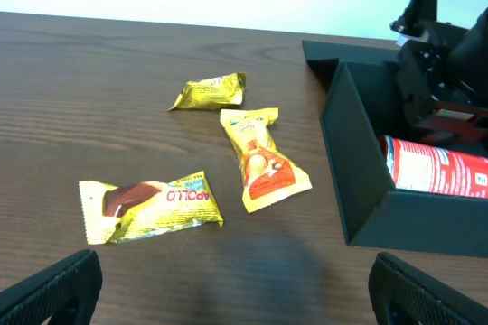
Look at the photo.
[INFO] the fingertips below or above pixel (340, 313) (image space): above
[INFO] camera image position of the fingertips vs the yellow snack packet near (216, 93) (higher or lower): lower
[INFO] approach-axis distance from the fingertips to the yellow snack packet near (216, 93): 28.9 centimeters
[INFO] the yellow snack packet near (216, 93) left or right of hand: left
